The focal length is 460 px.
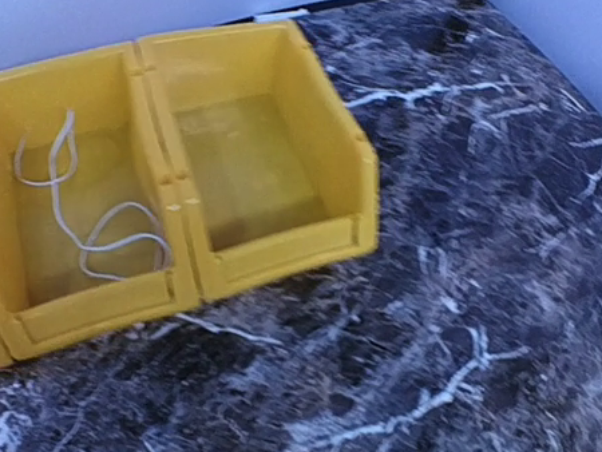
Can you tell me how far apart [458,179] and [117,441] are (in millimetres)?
337

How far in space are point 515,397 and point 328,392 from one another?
14.6cm

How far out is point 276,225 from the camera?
328mm

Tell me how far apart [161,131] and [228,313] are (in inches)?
4.83

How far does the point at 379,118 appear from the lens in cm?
40.3

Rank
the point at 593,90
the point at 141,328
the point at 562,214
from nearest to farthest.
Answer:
the point at 141,328
the point at 562,214
the point at 593,90

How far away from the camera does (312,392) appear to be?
0.279 m

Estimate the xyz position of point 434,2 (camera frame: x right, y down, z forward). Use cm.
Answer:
(16.9, -29.2, 53.1)

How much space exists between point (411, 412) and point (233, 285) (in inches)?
5.72

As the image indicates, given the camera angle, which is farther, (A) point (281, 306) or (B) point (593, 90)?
(B) point (593, 90)

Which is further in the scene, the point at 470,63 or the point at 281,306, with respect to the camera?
the point at 470,63

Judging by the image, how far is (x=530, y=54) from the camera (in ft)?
1.733

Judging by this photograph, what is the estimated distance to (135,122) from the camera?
0.872ft

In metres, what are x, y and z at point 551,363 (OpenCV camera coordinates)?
(0.201, 0.110, 0.320)

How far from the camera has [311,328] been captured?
11.79 inches

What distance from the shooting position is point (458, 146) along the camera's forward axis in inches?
16.07

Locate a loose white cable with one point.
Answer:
(59,206)

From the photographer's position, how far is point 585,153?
17.91 inches
